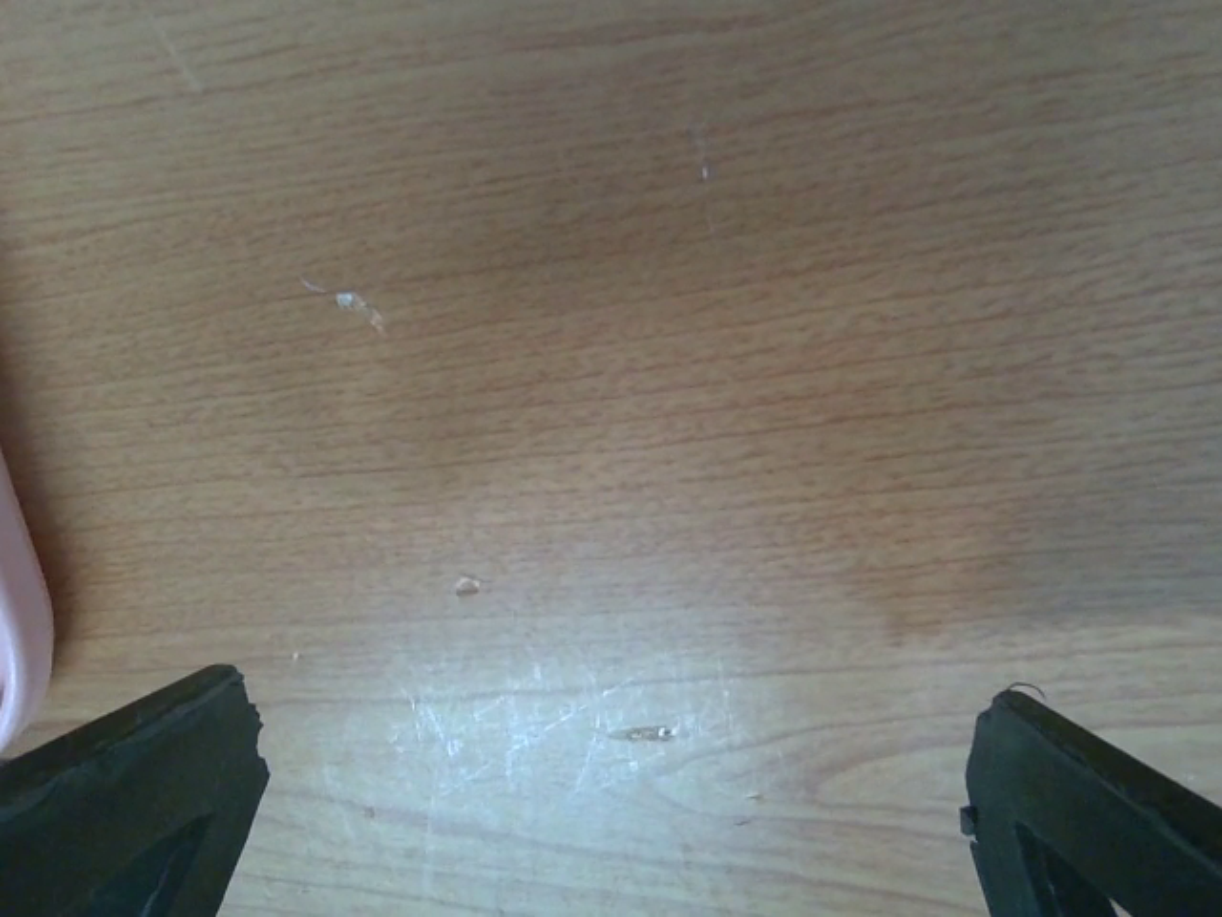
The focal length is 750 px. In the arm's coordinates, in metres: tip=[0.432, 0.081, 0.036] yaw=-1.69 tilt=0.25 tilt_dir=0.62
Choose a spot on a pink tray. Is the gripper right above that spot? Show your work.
Pink tray: pixel (27, 631)
Where the gripper would land: (646, 633)
Error right in the picture ≈ -0.103 m
Error up in the picture ≈ -0.003 m
Picture right, in the arm's axes = (cos(yaw), sin(yaw)) = (cos(-1.69), sin(-1.69)) = (-0.119, -0.993)
Picture up, in the arm's axes = (-sin(yaw), cos(yaw)) = (0.993, -0.119)
Move = error right · picture right + error up · picture up = -0.103 · (-0.119, -0.993) + (-0.003) · (0.993, -0.119) = (0.009, 0.103) m
New position = tip + move = (0.432, 0.081) + (0.009, 0.103) = (0.441, 0.184) m
Length of the move = √(0.009² + 0.103²) = 0.103 m
Lined up (within 0.02 m)? 0.103 ≥ 0.02, so no
